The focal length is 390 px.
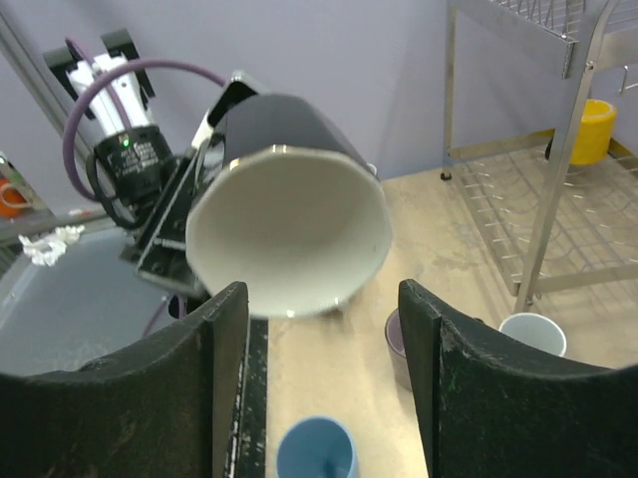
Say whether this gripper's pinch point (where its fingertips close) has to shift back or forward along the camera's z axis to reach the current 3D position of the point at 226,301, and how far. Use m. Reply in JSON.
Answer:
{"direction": "back", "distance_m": 0.031}

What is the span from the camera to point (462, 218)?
0.726 meters

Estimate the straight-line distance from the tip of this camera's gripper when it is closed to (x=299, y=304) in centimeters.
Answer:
2.9

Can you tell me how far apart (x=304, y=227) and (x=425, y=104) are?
0.738 m

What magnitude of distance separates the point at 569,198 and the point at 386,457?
560 mm

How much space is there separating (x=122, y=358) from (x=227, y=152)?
0.292 feet

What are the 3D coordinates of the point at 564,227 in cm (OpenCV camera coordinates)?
(40.5, -2.8, 65.6)

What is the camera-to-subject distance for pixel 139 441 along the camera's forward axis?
0.064 meters

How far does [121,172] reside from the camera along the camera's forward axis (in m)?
0.300

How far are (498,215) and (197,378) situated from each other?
71.8cm

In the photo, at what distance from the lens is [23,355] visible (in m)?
0.691

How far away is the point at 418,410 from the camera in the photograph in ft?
0.388

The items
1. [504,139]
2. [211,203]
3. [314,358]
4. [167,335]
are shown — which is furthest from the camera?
[504,139]

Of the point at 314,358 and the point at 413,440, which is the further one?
the point at 314,358

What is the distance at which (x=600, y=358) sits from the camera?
19.08 inches

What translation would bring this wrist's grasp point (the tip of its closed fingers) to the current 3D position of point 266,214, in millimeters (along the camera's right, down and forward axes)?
(-22, -27, 3)

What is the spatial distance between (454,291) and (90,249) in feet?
2.638

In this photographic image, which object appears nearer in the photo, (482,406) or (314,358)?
(482,406)

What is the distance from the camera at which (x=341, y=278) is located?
17.2 cm

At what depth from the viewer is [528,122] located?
848 mm

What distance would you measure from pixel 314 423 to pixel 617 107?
765 mm

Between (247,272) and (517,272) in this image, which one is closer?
(247,272)

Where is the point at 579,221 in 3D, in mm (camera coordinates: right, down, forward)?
(432, -39, 659)

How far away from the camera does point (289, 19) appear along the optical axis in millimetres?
687

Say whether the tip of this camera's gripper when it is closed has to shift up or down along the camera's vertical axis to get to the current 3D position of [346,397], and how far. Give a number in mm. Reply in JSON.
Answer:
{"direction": "down", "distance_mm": 188}

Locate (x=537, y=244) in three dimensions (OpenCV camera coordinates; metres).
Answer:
(0.236, 0.000, 0.432)

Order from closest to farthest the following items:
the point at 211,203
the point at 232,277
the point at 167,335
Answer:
the point at 167,335
the point at 211,203
the point at 232,277
